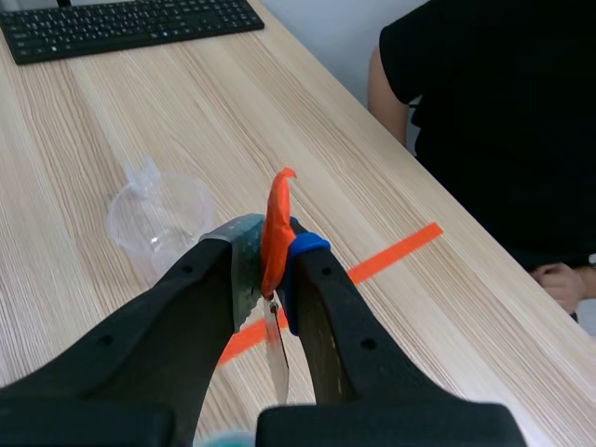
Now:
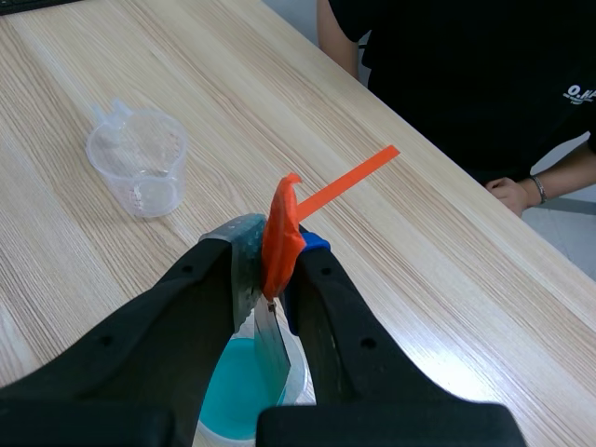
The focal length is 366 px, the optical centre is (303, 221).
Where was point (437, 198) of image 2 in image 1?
[481, 290]
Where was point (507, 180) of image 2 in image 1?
[563, 266]
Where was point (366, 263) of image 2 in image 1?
hidden
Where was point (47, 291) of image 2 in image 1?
[48, 357]
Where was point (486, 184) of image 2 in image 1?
[537, 269]
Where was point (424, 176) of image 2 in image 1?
[468, 262]
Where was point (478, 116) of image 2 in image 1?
[534, 196]
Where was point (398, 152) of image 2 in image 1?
[441, 231]
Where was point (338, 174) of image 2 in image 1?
[372, 252]
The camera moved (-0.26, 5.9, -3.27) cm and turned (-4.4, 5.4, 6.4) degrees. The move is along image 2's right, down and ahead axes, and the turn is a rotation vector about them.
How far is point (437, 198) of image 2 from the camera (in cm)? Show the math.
Same point in image 1: (481, 290)
Lens distortion: small
Corrected for the turn = (481, 290) rotated by (4.4, -5.4, -6.4) degrees = (443, 242)
Shift in y = 242 - 198 = 44 px
Pixels from centre = 242 - 221 = 21 px
Depth = (focal length * move down - pixels from centre * move ahead) / shift = (366 * 5.9 - 21 * (-3.27)) / 44 = (2159.4 - (-68.67)) / 44 = 2228.07 / 44 = 50.6 cm
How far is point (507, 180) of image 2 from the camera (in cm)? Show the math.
Same point in image 1: (563, 266)
Lens distortion: small
Corrected for the turn = (563, 266) rotated by (4.4, -5.4, -6.4) degrees = (515, 210)
Shift in y = 210 - 180 = 30 px
Pixels from centre = 210 - 221 = -11 px
Depth = (focal length * move down - pixels from centre * move ahead) / shift = (366 * 5.9 - (-11) * (-3.27)) / 30 = (2159.4 - 35.97) / 30 = 2123.43 / 30 = 70.8 cm
